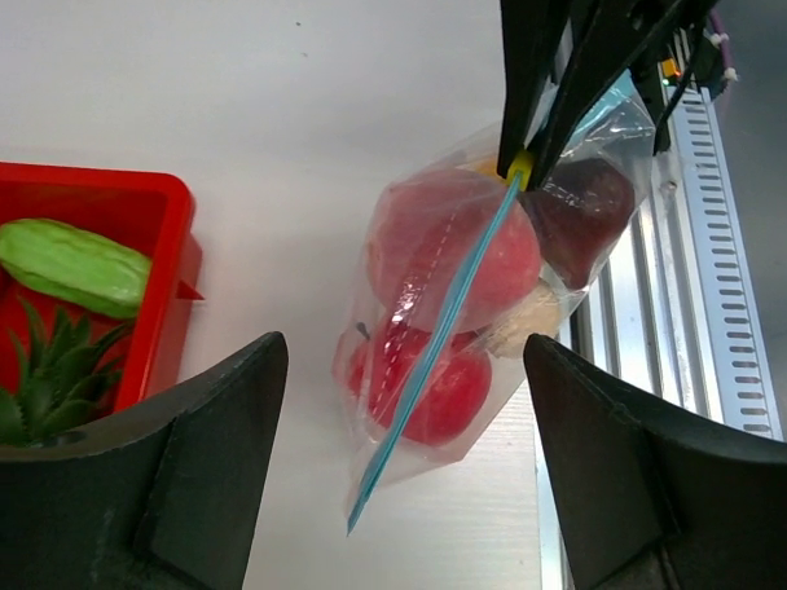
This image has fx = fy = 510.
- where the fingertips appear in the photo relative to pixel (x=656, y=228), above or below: Below
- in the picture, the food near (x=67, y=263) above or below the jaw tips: Above
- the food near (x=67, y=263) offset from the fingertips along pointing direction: 5.2 in
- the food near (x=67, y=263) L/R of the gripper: Left
